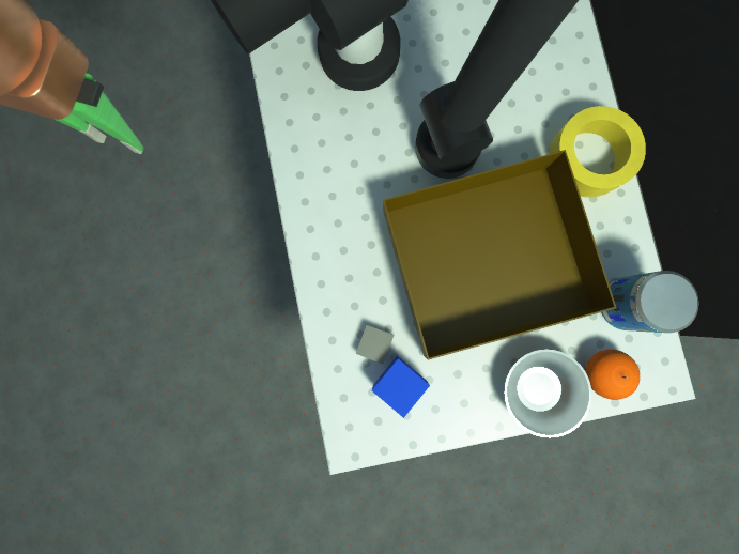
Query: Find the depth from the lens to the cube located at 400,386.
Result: Relative to the camera, the cube located at 400,386 sits at a depth of 640 mm.
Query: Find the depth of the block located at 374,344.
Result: Relative to the camera, the block located at 374,344 sits at a depth of 678 mm.
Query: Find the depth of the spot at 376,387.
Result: Relative to the camera, the spot at 376,387 sits at a depth of 641 mm.
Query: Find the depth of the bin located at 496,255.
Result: Relative to the camera, the bin located at 496,255 sits at a depth of 699 mm.
